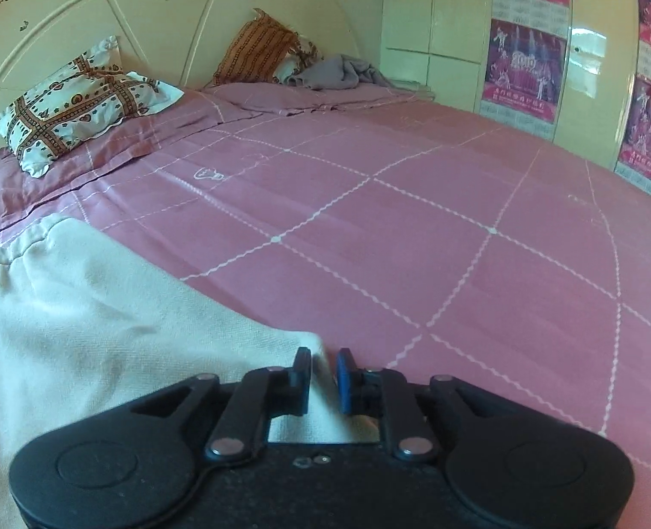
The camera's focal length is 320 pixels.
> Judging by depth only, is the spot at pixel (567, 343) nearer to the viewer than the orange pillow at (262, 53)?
Yes
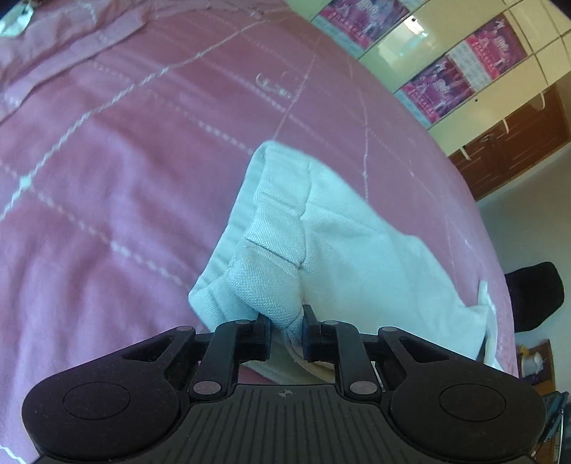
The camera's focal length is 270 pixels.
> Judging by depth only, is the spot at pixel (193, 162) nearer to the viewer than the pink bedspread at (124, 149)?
No
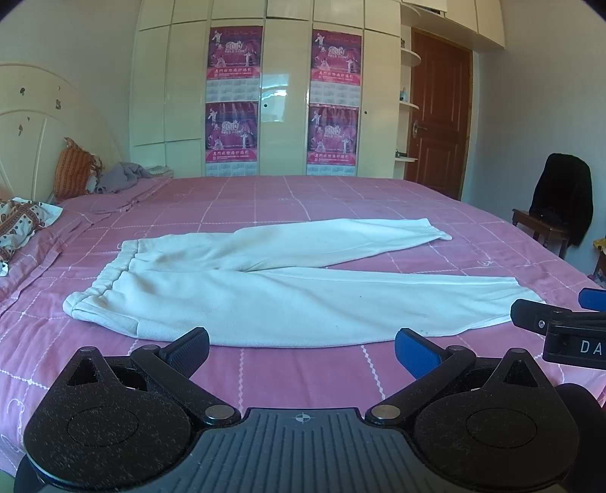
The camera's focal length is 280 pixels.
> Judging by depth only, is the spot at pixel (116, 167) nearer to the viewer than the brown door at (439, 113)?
Yes
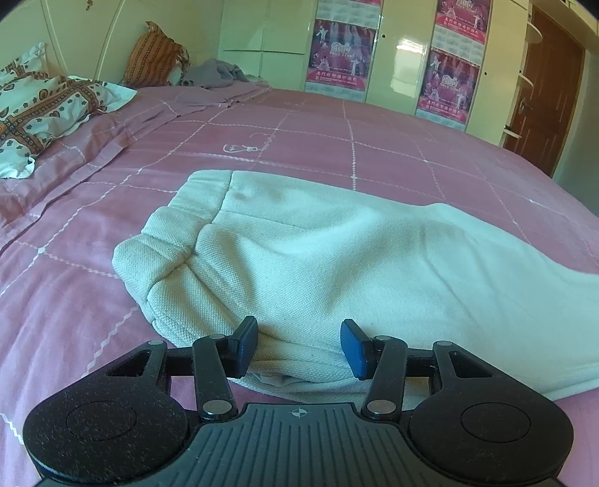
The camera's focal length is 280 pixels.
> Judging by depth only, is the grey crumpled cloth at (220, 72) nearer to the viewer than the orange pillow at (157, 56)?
No
